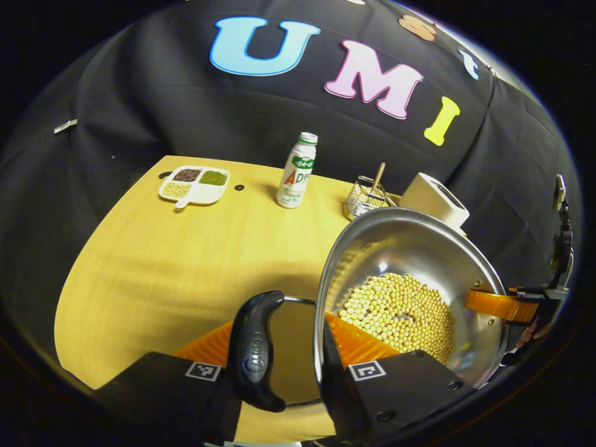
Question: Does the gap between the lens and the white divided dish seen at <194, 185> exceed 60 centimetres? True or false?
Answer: false

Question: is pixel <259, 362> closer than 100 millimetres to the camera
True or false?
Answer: true

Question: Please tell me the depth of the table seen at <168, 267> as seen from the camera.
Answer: 27.5 centimetres

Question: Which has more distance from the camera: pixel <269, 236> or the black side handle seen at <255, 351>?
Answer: pixel <269, 236>

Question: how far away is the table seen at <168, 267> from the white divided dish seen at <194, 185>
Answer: 24.6 centimetres

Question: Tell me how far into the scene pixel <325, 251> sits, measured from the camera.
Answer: 40.7 centimetres

